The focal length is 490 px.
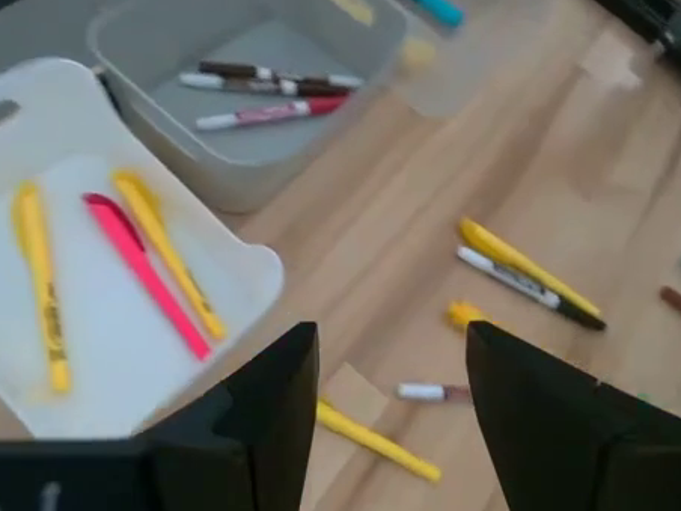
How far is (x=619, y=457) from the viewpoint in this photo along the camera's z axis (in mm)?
55

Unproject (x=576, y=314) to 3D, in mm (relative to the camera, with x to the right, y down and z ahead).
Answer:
(190, 47, 387)

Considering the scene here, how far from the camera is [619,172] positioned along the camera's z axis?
1.547 ft

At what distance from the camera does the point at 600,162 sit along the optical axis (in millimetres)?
471

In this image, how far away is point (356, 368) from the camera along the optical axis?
33.7 cm

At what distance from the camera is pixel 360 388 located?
33.2cm

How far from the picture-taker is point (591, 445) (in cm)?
6.0

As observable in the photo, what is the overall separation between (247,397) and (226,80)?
0.37 meters

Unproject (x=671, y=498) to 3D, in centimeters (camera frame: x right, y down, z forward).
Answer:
(3.3, 2.4, 4.7)

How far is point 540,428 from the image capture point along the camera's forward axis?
0.07m

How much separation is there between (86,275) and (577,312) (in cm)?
36.3

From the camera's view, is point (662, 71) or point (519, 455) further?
point (662, 71)

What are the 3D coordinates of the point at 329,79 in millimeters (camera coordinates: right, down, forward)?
(-9, -150, 417)

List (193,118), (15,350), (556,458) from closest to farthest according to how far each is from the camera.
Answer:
(556,458) < (15,350) < (193,118)

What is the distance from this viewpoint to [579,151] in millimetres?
470

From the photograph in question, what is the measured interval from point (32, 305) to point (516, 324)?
1.105ft

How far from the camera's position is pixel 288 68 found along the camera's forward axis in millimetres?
422

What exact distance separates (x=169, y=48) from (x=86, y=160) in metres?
0.10

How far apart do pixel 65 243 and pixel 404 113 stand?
0.945ft

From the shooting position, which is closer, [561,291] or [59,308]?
[59,308]

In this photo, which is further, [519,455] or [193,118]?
[193,118]

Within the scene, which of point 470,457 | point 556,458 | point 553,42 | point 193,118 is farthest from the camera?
point 553,42

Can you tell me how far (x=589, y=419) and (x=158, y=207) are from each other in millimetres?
320
